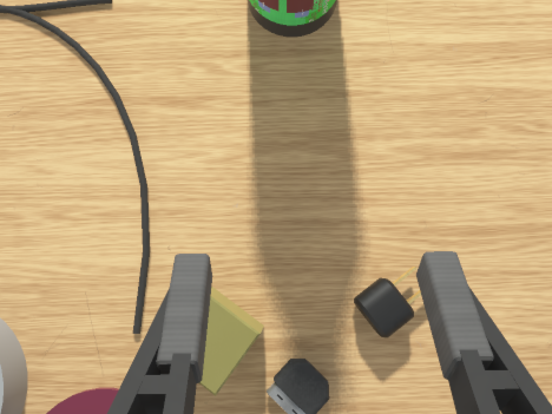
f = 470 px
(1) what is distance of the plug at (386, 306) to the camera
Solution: 25.6 cm
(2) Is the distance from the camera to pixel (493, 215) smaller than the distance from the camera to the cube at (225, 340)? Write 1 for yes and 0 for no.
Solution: 0
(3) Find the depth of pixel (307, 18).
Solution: 28.3 cm
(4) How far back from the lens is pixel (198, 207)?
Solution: 29.0 cm
